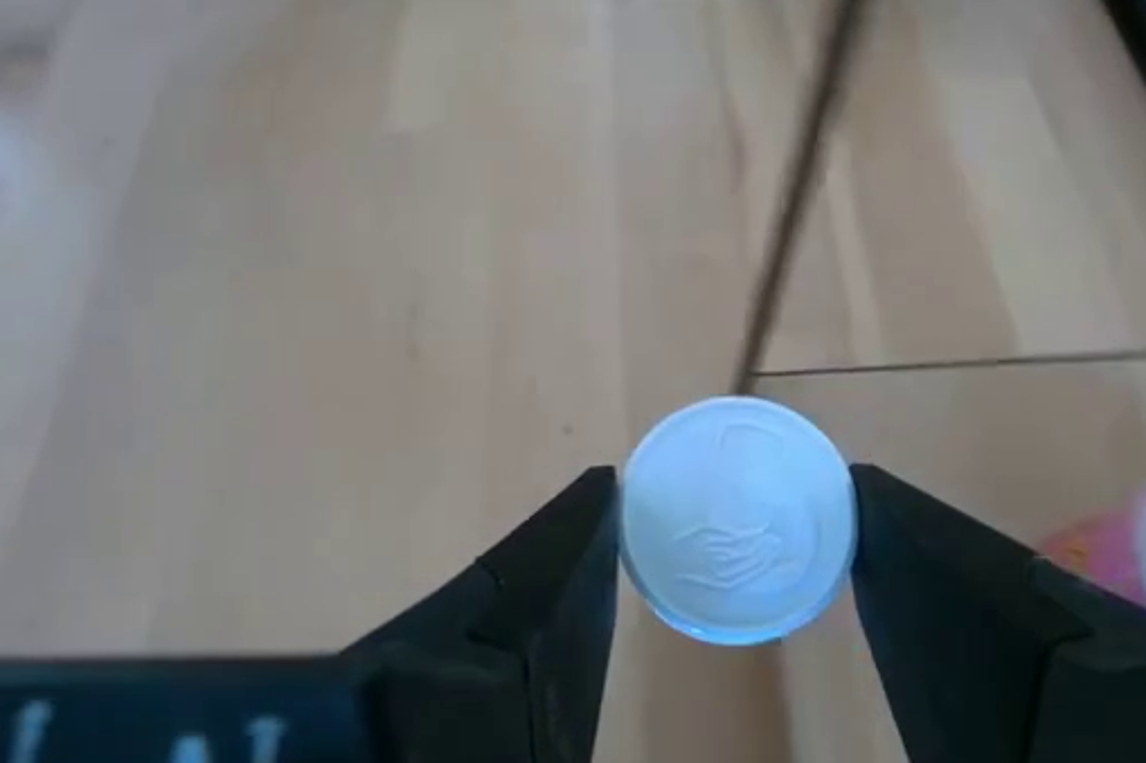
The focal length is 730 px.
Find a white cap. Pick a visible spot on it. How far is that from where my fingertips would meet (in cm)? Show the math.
Where the fingertips would meet: pixel (740, 507), depth ≈ 10.9 cm
White cap: pixel (735, 512), depth ≈ 10.1 cm
Forward = object depth - fingertip depth = 10.1 - 10.9 = -0.8 cm
Right of the fingertips ≈ -0.2 cm
Down from the fingertips ≈ -0.1 cm
Total distance = √(forward² + right² + down²) = √((-0.8)² + (-0.2)² + (-0.1)²) = 0.8 cm
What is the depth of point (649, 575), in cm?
9.9
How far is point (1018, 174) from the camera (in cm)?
30.2
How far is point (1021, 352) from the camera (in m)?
0.262
